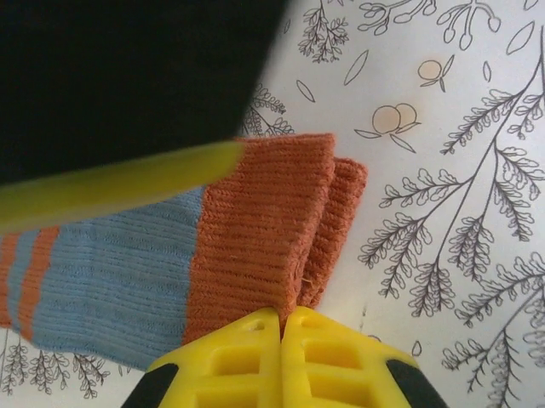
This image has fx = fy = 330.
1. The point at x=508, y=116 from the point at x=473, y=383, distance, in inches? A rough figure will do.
3 in
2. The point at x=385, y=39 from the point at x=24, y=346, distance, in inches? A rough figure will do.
7 in
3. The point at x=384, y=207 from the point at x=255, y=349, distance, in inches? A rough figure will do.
2 in
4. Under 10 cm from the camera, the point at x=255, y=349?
Yes
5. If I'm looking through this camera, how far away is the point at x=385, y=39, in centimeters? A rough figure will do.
11 cm
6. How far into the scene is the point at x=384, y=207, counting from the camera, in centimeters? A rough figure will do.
10 cm
